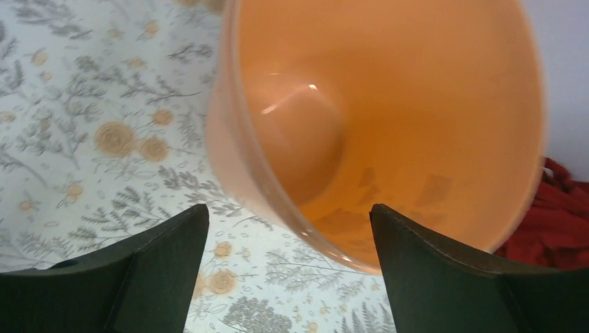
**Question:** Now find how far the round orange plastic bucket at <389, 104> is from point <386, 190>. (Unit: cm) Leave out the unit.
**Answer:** 9.1

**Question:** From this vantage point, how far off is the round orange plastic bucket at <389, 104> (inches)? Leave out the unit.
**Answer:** 12.4

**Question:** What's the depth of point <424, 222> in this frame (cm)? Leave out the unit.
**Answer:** 24.7

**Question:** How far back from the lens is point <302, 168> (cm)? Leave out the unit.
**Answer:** 35.9

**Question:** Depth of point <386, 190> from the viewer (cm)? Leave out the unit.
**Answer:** 30.1

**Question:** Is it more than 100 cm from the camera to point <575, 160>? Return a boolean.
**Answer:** false

